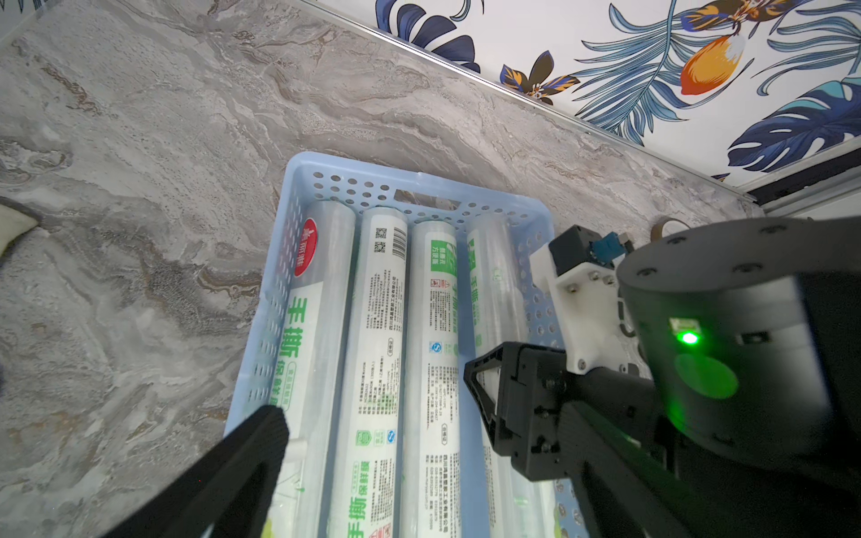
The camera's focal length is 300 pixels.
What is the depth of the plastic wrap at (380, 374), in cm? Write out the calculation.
True size ~ 4.5 cm
Edge pixels: (344, 371), (400, 376)
Size in pixels = sqrt((400 - 344)**2 + (376 - 371)**2) = 56 px
Distance = focal length * true size / size in pixels = 300 * 4.5 / 56 = 24.1 cm
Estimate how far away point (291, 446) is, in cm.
20.2
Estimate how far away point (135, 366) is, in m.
0.234
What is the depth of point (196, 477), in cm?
6.5
